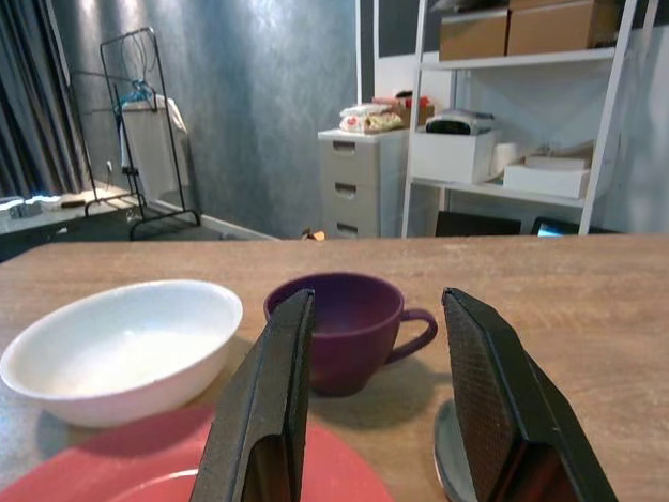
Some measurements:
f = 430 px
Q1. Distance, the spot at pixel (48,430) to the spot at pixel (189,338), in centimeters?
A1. Estimated: 10.9 centimeters.

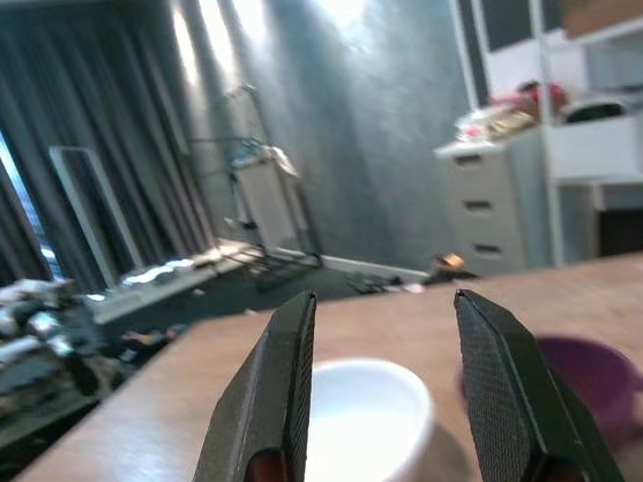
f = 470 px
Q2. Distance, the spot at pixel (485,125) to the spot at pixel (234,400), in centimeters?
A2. Estimated: 134.6 centimeters.

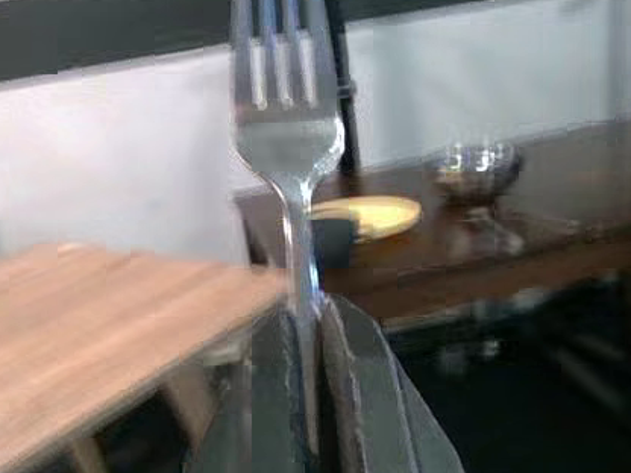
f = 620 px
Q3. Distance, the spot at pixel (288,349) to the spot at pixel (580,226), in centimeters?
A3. Estimated: 91.2 centimeters.

